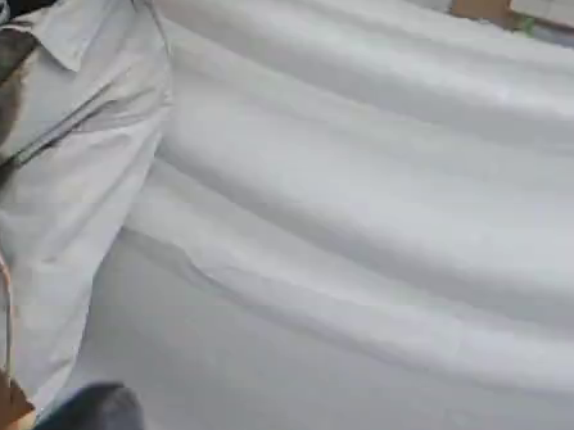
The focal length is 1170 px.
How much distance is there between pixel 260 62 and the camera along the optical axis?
3.995 ft

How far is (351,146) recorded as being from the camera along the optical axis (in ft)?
3.938

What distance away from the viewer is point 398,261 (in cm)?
117.6

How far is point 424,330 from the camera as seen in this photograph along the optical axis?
1.171 meters

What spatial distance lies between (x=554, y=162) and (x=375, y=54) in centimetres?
21.1

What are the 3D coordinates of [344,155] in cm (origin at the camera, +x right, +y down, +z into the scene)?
(5.9, -6.1, 120.0)

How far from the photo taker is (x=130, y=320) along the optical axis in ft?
4.195

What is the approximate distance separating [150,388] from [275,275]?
0.638ft

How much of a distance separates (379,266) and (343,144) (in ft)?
0.431

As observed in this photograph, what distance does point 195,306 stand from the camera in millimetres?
1246

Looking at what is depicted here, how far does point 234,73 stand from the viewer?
4.035 feet

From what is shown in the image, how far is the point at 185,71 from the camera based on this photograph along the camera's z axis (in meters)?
1.245

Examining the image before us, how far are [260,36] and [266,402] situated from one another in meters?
0.382

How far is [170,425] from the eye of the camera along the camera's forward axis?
1.287 metres

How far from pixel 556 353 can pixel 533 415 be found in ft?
0.234

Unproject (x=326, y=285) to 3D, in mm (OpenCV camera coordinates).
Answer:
(41, 73, 1203)

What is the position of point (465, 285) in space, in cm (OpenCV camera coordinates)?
(17.8, 7.1, 115.6)
